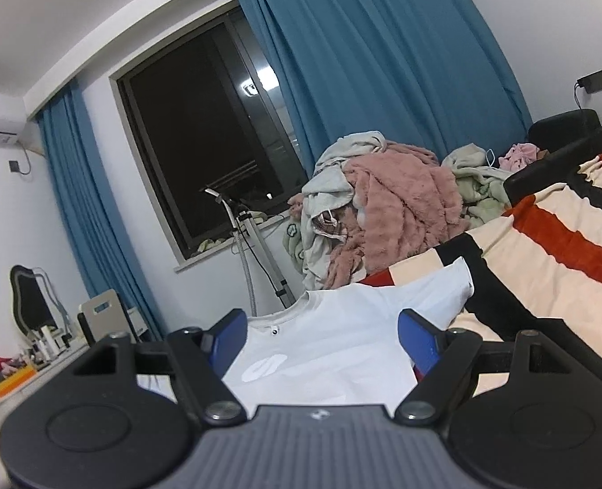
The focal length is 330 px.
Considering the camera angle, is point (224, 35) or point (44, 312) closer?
point (44, 312)

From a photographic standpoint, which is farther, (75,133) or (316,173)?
(75,133)

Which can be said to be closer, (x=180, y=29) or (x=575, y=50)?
(x=575, y=50)

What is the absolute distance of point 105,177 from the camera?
1.923 m

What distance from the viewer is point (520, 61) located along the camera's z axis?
1411 mm

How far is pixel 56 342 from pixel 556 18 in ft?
10.109

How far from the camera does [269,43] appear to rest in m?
1.660

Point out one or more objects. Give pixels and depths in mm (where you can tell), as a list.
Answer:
- window [209, 147]
- shirt [343, 339]: 569 mm

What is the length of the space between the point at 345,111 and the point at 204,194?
1008 mm

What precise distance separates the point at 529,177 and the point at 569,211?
1.994 ft

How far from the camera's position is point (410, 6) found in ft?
5.121

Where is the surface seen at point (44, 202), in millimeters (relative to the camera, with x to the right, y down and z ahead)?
(-1771, -271, 1763)

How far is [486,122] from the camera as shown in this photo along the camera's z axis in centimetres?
164.9

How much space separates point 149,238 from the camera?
6.557 ft

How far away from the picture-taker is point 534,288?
0.429m

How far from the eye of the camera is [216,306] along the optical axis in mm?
2005

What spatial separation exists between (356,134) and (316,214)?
451mm

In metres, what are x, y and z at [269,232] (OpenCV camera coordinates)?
(-0.174, -0.066, 1.838)
